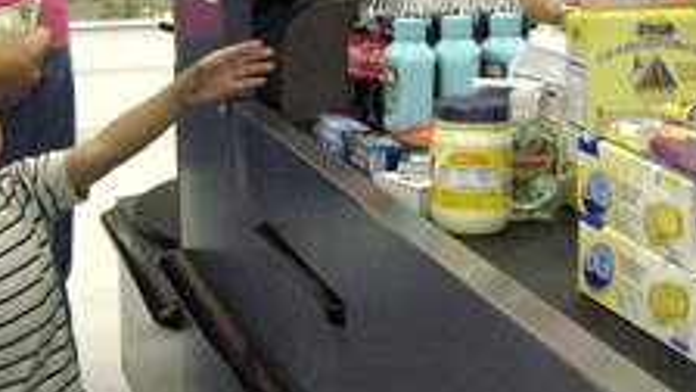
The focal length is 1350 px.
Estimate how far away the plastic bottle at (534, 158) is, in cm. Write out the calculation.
Endpoints: (536, 83), (536, 220)
Real span ~ 16.4 cm
Span in pixels = 220 - 83 = 137 px
Depth = focal length * real span / span in pixels = 1350 * 16.4 / 137 = 161.6 cm
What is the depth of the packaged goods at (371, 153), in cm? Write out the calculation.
Endpoints: (348, 153), (401, 153)
Real span ~ 7.1 cm
Span in pixels = 401 - 348 = 53 px
Depth = focal length * real span / span in pixels = 1350 * 7.1 / 53 = 180.8 cm
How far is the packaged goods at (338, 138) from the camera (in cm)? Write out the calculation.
Endpoints: (314, 123), (349, 155)
Real span ~ 7.1 cm
Span in pixels = sqrt((349 - 314)**2 + (155 - 123)**2) = 47 px
Depth = focal length * real span / span in pixels = 1350 * 7.1 / 47 = 203.9 cm
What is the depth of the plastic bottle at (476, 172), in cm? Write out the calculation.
Endpoints: (476, 91), (473, 236)
Real span ~ 16.5 cm
Span in pixels = sqrt((476 - 473)**2 + (236 - 91)**2) = 145 px
Depth = focal length * real span / span in pixels = 1350 * 16.5 / 145 = 153.6 cm
